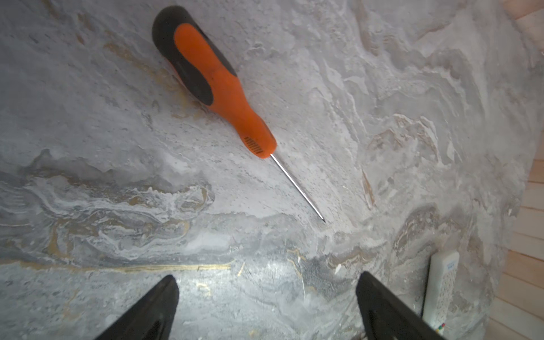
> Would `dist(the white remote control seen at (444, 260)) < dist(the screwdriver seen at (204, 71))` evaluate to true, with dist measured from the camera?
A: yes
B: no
B
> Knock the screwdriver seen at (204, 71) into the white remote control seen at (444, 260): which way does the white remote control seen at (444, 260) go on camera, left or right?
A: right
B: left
A
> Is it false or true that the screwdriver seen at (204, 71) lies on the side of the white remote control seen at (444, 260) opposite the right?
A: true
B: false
A
